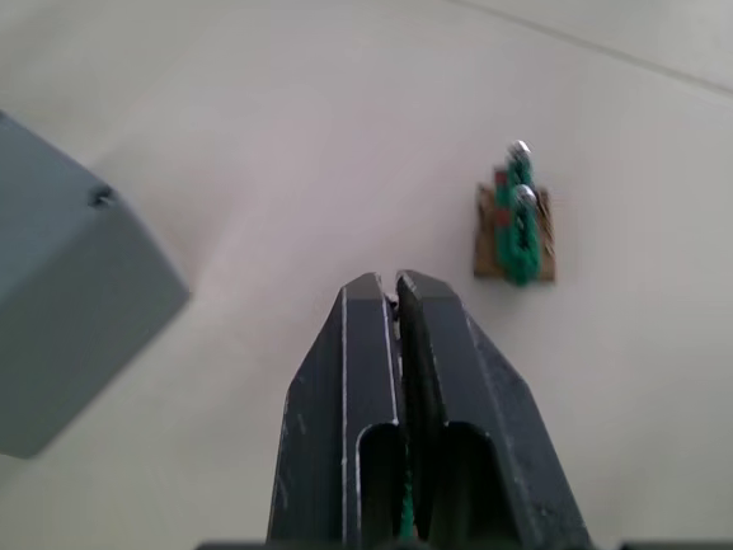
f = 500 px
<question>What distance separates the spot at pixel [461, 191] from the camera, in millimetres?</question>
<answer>About 189 millimetres from the camera.</answer>
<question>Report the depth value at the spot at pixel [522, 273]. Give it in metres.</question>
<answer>0.163 metres, roughly.</answer>
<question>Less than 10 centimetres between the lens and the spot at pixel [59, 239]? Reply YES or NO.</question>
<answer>NO</answer>
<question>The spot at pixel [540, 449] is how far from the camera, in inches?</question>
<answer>The spot at pixel [540, 449] sits about 2.4 inches away.</answer>
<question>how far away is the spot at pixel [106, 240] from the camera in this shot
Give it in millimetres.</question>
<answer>That's 139 millimetres.</answer>
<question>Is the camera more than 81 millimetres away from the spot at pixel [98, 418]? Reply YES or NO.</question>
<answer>YES</answer>
